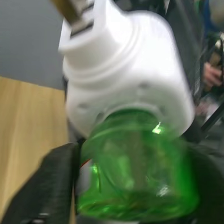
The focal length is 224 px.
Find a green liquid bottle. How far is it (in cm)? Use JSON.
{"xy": [135, 171], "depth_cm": 7.3}
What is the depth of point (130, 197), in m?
0.072
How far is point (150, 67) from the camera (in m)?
0.080
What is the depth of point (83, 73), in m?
0.083
